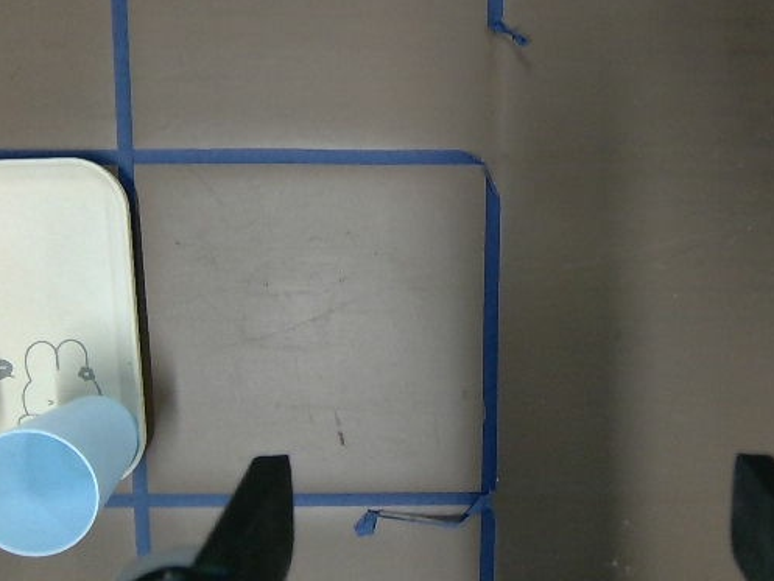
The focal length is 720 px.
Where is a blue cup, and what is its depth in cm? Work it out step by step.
Pixel: (42, 478)
Endpoints: (29, 421), (83, 535)
Size in pixels = √((83 − 29)² + (535 − 421)²) = 126 px
Real size ≈ 7.3 cm
Distance from the camera = focal length × real size ÷ size in pixels = 720 × 7.3 ÷ 126 = 41.7 cm
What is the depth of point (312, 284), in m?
0.48
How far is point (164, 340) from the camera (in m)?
0.48
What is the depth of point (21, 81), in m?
0.46
